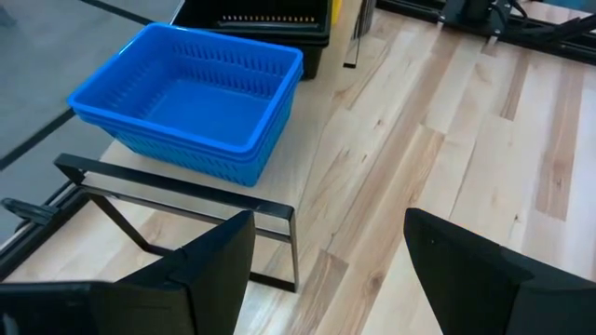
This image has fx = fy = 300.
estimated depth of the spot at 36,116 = 163.2 cm
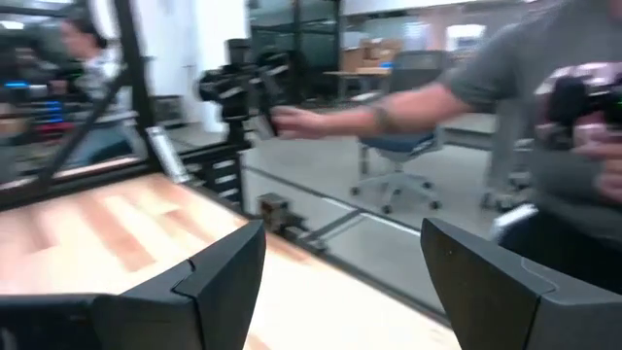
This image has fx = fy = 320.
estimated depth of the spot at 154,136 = 73.2 cm
